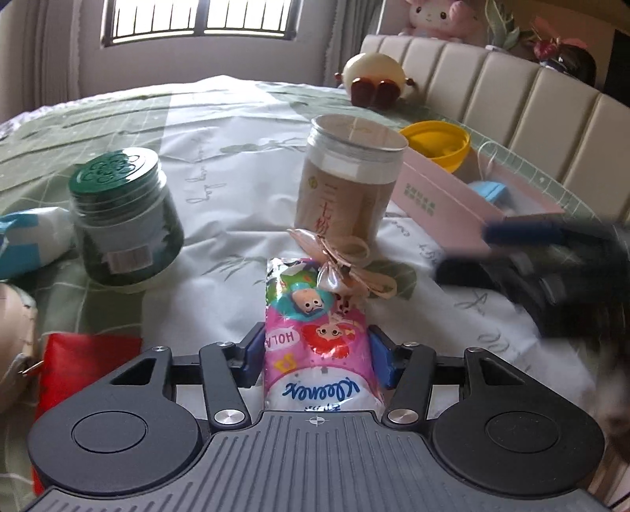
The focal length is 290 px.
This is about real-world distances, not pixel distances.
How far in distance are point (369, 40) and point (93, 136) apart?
126.3 cm

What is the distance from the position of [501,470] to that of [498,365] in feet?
0.14

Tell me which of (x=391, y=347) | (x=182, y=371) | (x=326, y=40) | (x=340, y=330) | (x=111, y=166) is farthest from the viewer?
(x=326, y=40)

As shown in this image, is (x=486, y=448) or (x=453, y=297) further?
(x=453, y=297)

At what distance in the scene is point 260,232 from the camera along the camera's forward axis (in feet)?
0.81

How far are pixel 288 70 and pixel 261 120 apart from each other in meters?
1.71

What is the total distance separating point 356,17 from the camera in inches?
60.92

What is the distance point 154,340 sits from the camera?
149 millimetres

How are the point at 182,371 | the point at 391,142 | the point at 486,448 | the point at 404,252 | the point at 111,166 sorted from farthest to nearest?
1. the point at 404,252
2. the point at 391,142
3. the point at 111,166
4. the point at 182,371
5. the point at 486,448

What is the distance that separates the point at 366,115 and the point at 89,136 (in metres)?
0.69

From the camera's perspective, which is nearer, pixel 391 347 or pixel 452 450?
pixel 452 450

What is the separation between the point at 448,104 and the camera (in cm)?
79.4

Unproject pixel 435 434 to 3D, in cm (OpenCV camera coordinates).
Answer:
(2.6, 3.8, 5.2)

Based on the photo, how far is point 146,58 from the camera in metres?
1.38

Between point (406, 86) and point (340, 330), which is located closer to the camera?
point (340, 330)

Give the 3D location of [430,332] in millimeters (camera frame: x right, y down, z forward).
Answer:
(78, 49, 188)

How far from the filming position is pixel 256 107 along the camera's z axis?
0.62 metres

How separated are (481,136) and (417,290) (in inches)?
28.91

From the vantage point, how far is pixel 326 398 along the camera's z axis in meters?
0.10

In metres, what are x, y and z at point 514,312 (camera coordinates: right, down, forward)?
(0.173, 0.045, 0.213)

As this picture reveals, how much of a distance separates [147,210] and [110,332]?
79 mm

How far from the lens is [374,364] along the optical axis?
116 millimetres

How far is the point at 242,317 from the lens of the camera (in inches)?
6.97
